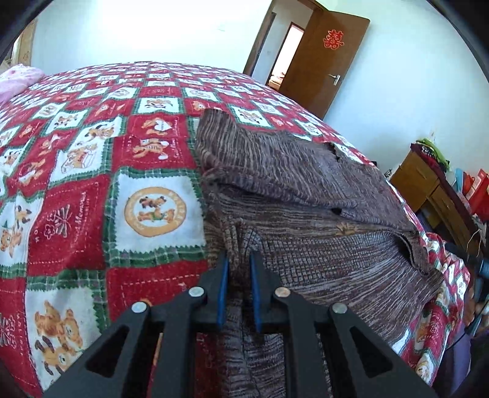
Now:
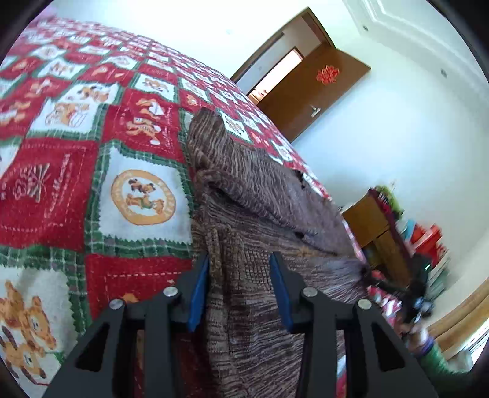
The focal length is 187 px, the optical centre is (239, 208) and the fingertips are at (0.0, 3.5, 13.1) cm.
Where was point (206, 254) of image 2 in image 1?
[225, 252]
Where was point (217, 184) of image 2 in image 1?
[223, 180]
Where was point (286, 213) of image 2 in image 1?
[318, 190]
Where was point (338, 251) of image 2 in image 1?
[386, 220]
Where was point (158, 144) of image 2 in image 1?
[167, 157]
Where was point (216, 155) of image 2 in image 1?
[226, 151]
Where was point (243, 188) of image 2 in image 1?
[254, 177]
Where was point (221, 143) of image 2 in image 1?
[231, 137]
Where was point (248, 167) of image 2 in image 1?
[265, 153]
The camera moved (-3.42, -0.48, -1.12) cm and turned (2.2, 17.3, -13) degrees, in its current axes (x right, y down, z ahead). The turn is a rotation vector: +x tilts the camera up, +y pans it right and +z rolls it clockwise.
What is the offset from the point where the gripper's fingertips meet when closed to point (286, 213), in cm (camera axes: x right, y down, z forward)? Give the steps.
Same point in image 1: (318, 190)
Lens distortion: too large to triangulate
Estimated depth ≈ 25.1 cm
Right of the camera ≈ 6.5 cm
Down from the camera ≈ 0.7 cm
Offset = (right, down, depth) − fingertips = (6.5, 0.7, 25.1) − (0.0, 3.5, 13.1) = (6.5, -2.8, 12.0) cm
If I closed now, would that point be between the fingertips? no
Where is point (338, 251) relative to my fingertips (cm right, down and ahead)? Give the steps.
Same point in image 1: (386, 220)
Lens distortion: too large to triangulate
Estimated depth ≈ 29.9 cm
Right of the camera ≈ 17.8 cm
Down from the camera ≈ 7.8 cm
Offset = (right, down, depth) − fingertips = (17.8, 7.8, 29.9) − (0.0, 3.5, 13.1) = (17.8, 4.3, 16.8) cm
If I closed now, would that point be between the fingertips? no
